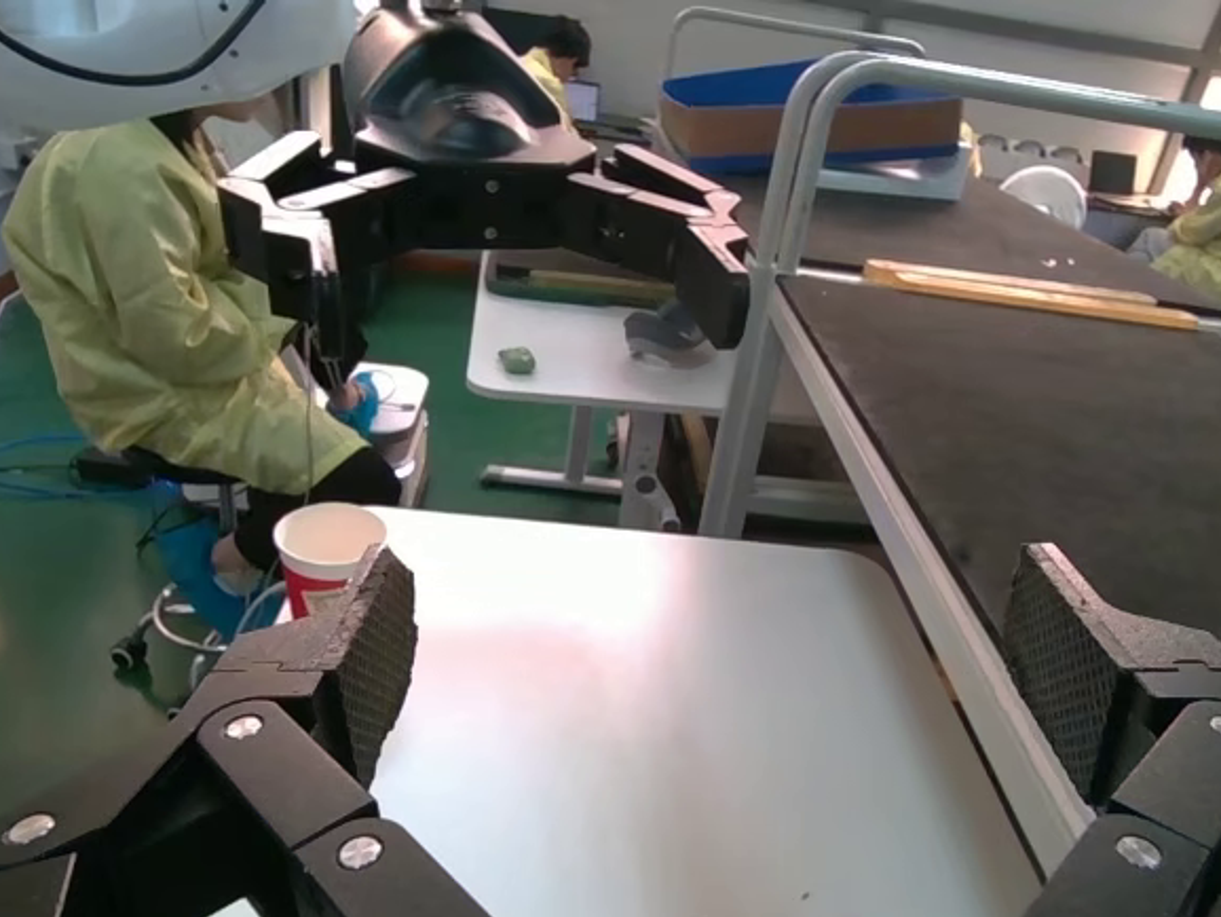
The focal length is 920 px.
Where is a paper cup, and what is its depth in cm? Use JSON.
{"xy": [326, 554], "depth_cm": 69.7}
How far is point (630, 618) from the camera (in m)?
0.763
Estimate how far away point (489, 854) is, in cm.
55.2
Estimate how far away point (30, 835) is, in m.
0.086
